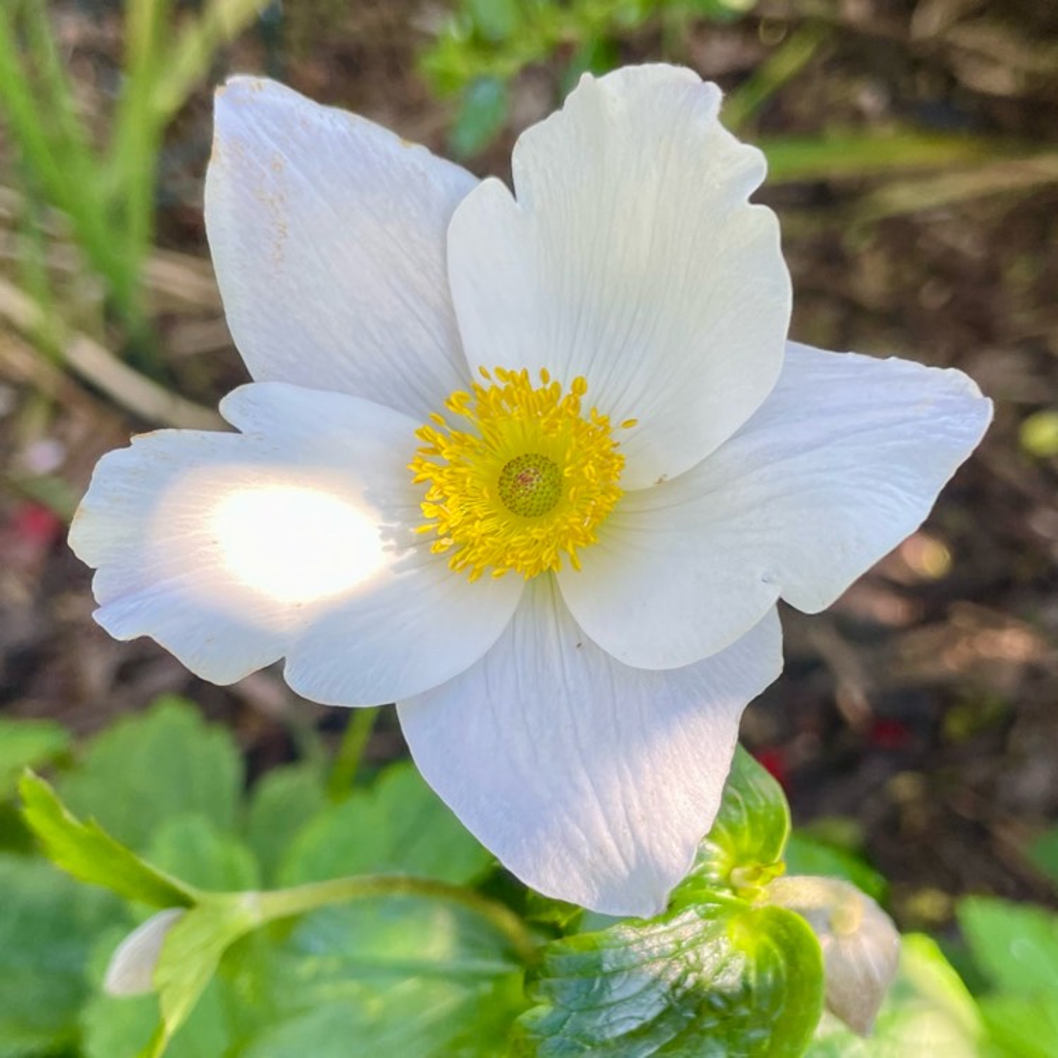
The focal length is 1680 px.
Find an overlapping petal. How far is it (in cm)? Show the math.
Pixel: (282, 552)
Opposite edges: (92, 488), (507, 619)
Span in pixels = sqrt((507 - 92)^2 + (619 - 488)^2) = 435 px
Actual span: about 3.8 cm
Distance = focal length * actual span / span in pixels = 1680 * 3.8 / 435 = 14.7 cm
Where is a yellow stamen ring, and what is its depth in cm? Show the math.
Pixel: (517, 476)
Opposite edges: (443, 552), (587, 385)
Span in pixels = sqrt((587 - 443)^2 + (552 - 385)^2) = 221 px
Actual span: about 2.0 cm
Distance = focal length * actual span / span in pixels = 1680 * 2.0 / 221 = 15.2 cm
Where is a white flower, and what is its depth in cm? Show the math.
Pixel: (557, 483)
Opposite edges: (212, 243), (776, 652)
Span in pixels = sqrt((776 - 212)^2 + (652 - 243)^2) = 697 px
Actual span: about 6.0 cm
Distance = focal length * actual span / span in pixels = 1680 * 6.0 / 697 = 14.5 cm
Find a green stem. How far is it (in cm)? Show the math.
Pixel: (395, 886)
Opposite edges: (254, 895), (525, 926)
Span in pixels = sqrt((525 - 254)^2 + (926 - 895)^2) = 273 px
Actual span: about 2.5 cm
Distance = focal length * actual span / span in pixels = 1680 * 2.5 / 273 = 15.4 cm
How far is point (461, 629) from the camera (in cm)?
14.9
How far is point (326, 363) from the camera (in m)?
0.151
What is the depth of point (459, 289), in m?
0.148
